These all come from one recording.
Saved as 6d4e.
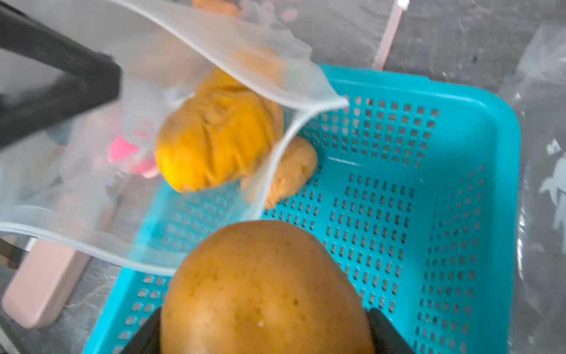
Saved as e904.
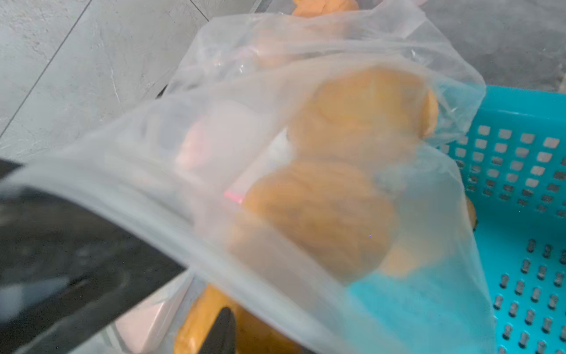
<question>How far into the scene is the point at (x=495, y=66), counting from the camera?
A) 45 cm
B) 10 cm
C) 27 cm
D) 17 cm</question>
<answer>C</answer>
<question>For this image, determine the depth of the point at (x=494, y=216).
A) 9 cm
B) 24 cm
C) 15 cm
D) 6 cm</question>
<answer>B</answer>
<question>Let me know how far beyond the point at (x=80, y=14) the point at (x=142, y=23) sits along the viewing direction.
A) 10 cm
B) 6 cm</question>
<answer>B</answer>
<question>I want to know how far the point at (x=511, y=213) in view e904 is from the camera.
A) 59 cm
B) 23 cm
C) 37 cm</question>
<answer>B</answer>
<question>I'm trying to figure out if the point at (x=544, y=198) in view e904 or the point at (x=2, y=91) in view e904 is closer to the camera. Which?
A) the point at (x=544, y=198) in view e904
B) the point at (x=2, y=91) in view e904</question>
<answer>A</answer>
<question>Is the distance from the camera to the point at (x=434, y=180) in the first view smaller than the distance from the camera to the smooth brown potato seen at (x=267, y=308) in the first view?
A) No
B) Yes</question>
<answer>A</answer>
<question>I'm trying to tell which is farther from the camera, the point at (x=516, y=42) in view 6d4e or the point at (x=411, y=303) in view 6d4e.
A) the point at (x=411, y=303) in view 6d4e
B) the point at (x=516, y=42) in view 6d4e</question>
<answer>B</answer>
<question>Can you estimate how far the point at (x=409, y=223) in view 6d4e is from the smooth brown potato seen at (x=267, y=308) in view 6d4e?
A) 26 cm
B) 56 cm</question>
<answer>A</answer>
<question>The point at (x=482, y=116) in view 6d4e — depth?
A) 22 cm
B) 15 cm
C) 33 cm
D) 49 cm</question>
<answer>A</answer>
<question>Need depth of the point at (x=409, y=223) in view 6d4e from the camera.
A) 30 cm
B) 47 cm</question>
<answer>A</answer>
